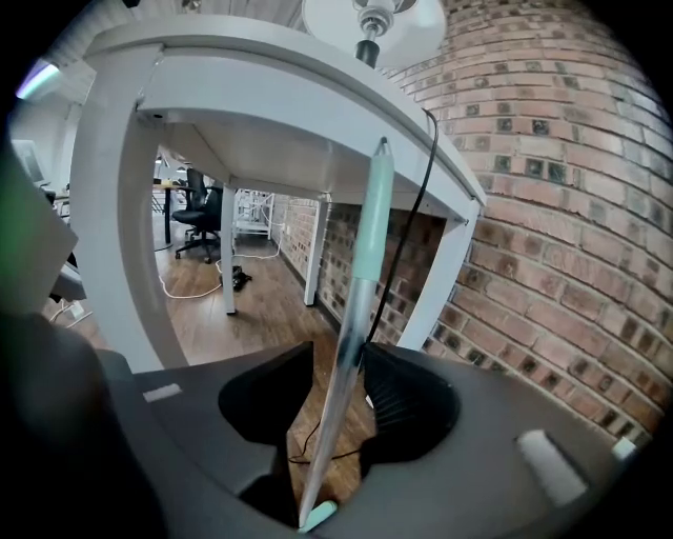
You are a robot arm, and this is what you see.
Need to know if the point at (471, 271) is further from the camera than the point at (243, 326).
=> no
The point at (467, 266) is how far from the camera in centimeters?
=> 34.5 cm
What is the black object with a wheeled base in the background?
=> An office chair
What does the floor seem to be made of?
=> The floor seems to be made of wood or wood-look planks.
how far away is the broom handle at pixel (358, 304) from the camera in this shot
Measure in centimeters.
=> 9.4 cm
Estimate how far the broom handle at pixel (358, 304) lies from the point at (290, 261) in the physical scene. Measure in centimeters.
=> 156.1 cm
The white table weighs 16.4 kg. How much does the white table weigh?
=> 16.4 kg
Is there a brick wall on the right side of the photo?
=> Yes, a brick wall is on the right.
